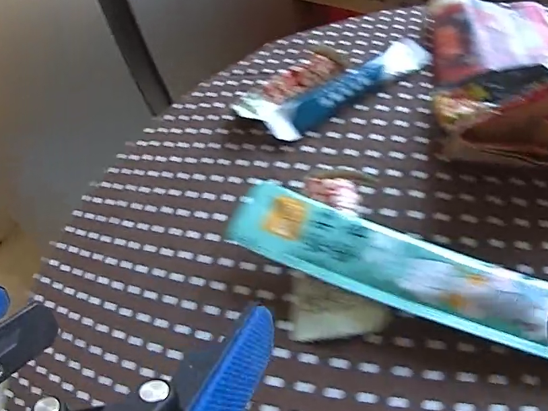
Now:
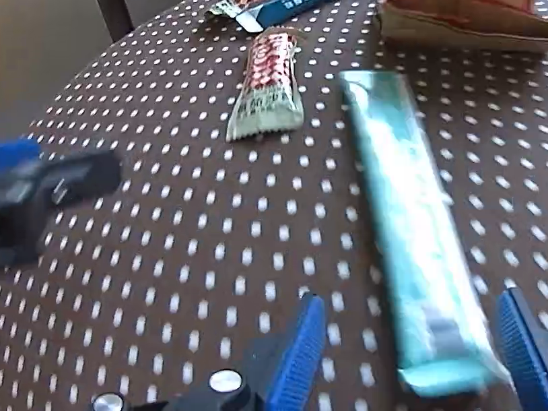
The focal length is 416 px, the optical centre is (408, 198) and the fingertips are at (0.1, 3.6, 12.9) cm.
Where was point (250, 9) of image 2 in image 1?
[284, 105]
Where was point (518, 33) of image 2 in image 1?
out of view
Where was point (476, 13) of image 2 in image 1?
out of view
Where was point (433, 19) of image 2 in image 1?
[510, 152]
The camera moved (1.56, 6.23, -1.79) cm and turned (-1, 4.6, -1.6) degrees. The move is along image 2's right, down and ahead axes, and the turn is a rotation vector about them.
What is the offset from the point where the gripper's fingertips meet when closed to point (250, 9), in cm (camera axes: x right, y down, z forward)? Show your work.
In image 1: (284, 105)
Lens distortion: too large to triangulate
Depth: about 22.5 cm
Right of the camera: about -9.8 cm
Down from the camera: about -11.7 cm
From the fingertips = (right, down, depth) - fingertips = (-9.8, -11.7, 22.5) - (0.1, 3.6, 12.9) = (-9.9, -15.3, 9.6) cm
Would closing now pinch that exact spot? no
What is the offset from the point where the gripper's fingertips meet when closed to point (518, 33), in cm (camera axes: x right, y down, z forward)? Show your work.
In image 1: out of view, so can't triangulate
Depth: about 19.5 cm
Right of the camera: about 5.6 cm
Down from the camera: about -8.4 cm
From the fingertips = (right, down, depth) - fingertips = (5.6, -8.4, 19.5) - (0.1, 3.6, 12.9) = (5.5, -12.0, 6.6) cm
Would closing now pinch that exact spot? no
